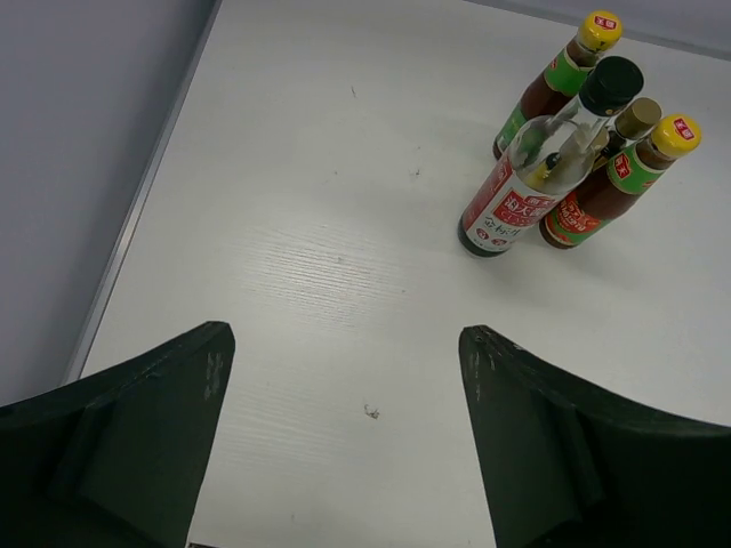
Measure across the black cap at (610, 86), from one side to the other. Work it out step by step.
True size ≈ 2.8 cm
Edge pixels: (593, 71), (628, 102)
Apparent size = √((628 − 593)² + (102 − 71)²) = 47 px
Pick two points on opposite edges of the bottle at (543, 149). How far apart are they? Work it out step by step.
True size ≈ 6.1 cm
Edge pixels: (521, 127), (577, 183)
Apparent size = √((577 − 521)² + (183 − 127)²) = 79 px
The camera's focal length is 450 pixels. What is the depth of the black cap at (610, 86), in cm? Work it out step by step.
Distance = focal length × true size / apparent size = 450 × 2.8 / 47 = 26.8 cm
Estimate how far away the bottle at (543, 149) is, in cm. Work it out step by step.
Distance = focal length × true size / apparent size = 450 × 6.1 / 79 = 34.7 cm
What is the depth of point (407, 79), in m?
0.554
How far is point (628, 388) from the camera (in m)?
0.460
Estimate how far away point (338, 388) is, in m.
0.438
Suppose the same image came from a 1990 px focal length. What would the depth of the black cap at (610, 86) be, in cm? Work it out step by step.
Distance = focal length × true size / apparent size = 1990 × 2.8 / 47 = 118.6 cm
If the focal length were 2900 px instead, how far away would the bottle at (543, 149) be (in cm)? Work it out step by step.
Distance = focal length × true size / apparent size = 2900 × 6.1 / 79 = 223.9 cm
